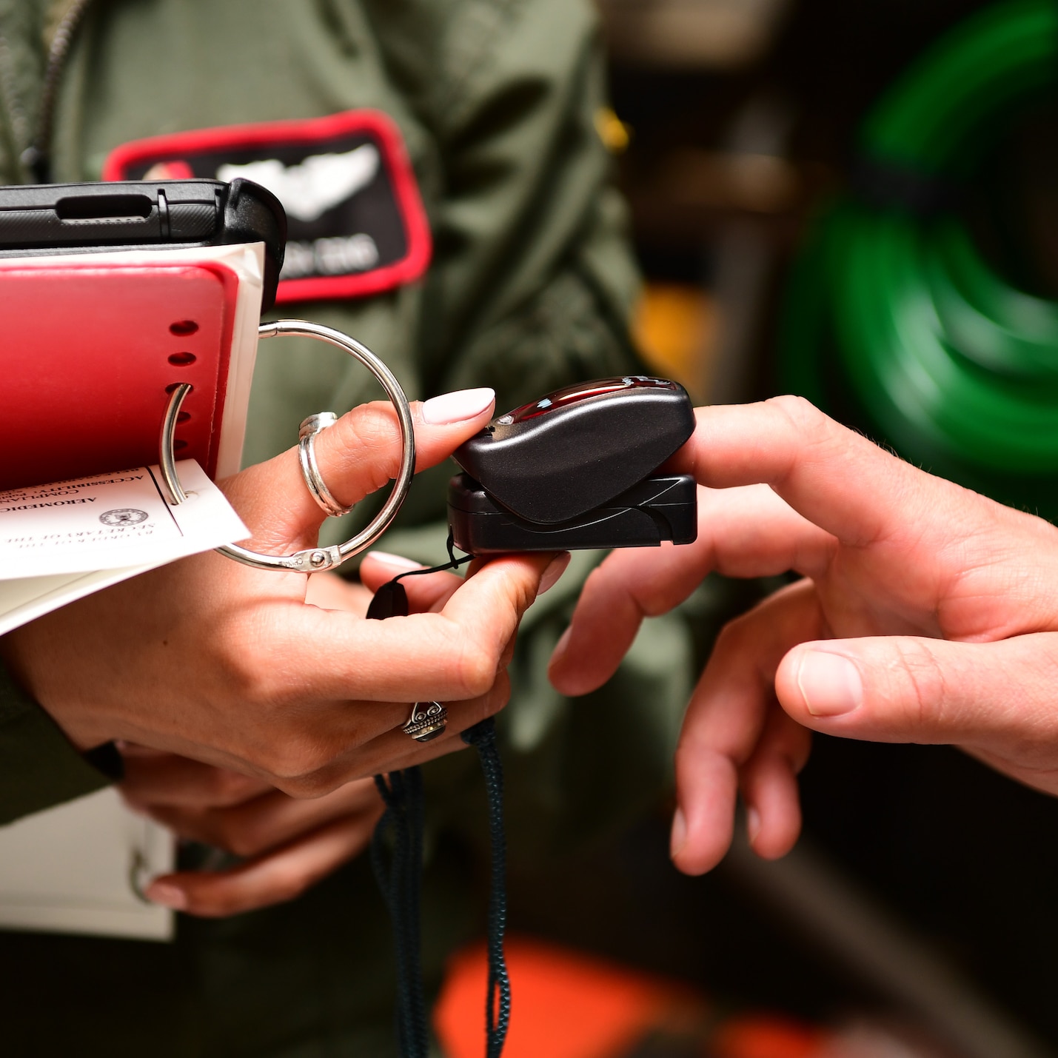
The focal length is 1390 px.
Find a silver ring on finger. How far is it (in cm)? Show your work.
Pixel: (314, 469)
Edges: (309, 415), (329, 517)
Apparent size = √((329 − 309)² + (517 − 415)²) = 104 px
Physical size ≈ 2.3 cm
Distance = focal length × physical size ÷ apparent size = 1390 × 2.3 ÷ 104 = 30.7 cm
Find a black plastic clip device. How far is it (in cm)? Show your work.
Pixel: (579, 473)
Edges: (449, 506), (694, 429)
Apparent size = √((694 − 449)² + (506 − 429)²) = 257 px
Physical size ≈ 5.7 cm
Distance = focal length × physical size ÷ apparent size = 1390 × 5.7 ÷ 257 = 30.8 cm
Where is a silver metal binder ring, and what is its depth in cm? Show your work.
Pixel: (306, 460)
Edges: (256, 566), (366, 347)
Apparent size = √((366 − 256)² + (566 − 347)²) = 245 px
Physical size ≈ 5.3 cm
Distance = focal length × physical size ÷ apparent size = 1390 × 5.3 ÷ 245 = 30.1 cm
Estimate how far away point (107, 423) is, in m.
0.302
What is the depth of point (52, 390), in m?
0.287
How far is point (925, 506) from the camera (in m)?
0.323
